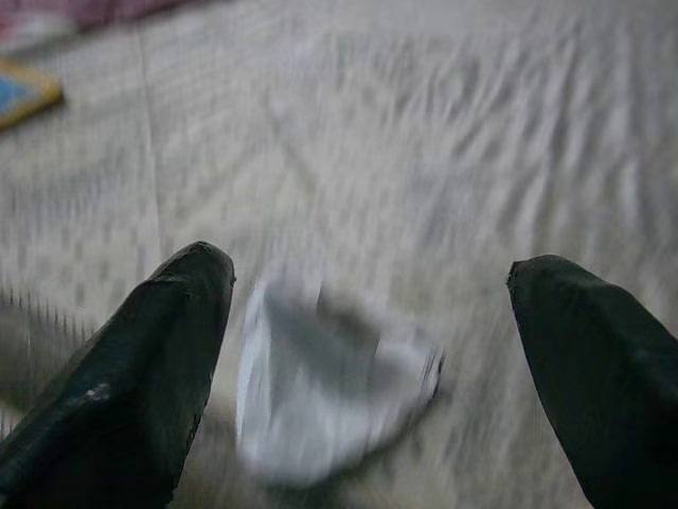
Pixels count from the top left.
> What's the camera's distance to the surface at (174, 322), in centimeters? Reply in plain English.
Looking through the camera, the surface at (174, 322) is about 6.7 cm away.
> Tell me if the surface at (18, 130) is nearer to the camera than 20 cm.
No.
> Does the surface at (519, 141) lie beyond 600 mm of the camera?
No.
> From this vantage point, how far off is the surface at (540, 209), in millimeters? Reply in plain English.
The surface at (540, 209) appears at a camera distance of 318 mm.
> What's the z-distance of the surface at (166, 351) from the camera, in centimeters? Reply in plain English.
The surface at (166, 351) appears at a camera distance of 6.4 cm.
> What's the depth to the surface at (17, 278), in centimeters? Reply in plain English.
Seen from the camera, the surface at (17, 278) lies at a depth of 24.8 cm.
